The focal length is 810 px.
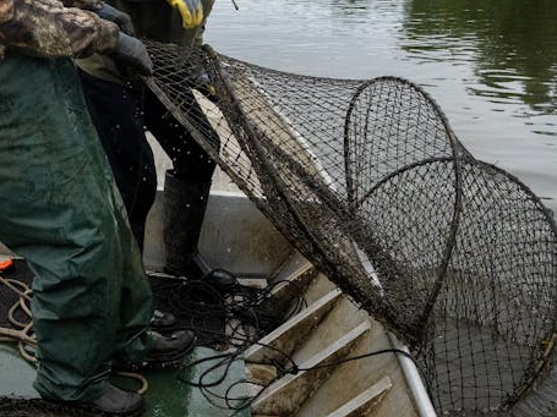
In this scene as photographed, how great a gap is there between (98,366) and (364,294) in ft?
3.49

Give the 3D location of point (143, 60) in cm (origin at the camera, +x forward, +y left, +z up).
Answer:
(297, 50, 55)

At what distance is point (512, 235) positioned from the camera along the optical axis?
4847 millimetres

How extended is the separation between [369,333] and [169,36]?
169cm

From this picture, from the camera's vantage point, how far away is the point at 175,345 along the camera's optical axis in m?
3.59

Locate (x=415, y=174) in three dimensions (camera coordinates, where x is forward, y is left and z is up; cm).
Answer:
(527, -76, 20)

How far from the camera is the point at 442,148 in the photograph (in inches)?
209

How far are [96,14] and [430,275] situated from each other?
230cm

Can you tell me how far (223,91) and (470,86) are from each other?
1137cm

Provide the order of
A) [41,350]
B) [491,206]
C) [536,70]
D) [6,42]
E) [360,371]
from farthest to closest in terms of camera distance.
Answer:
[536,70]
[491,206]
[360,371]
[41,350]
[6,42]

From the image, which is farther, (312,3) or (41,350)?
(312,3)

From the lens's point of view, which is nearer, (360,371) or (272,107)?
(360,371)

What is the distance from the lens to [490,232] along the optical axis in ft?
15.5

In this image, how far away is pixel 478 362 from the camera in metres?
5.40

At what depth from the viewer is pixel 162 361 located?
3547mm

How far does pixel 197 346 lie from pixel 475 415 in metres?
1.79

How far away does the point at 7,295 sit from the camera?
13.5 feet

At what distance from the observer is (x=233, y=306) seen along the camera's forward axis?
4.32 meters

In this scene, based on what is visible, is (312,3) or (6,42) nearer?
(6,42)

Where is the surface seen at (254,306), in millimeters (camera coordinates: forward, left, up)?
(4362, 146, -513)

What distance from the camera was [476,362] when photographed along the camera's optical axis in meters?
5.41

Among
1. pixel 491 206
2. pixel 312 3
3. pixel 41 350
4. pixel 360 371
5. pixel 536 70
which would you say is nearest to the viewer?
pixel 41 350

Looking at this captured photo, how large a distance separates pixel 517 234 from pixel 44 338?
9.17 feet
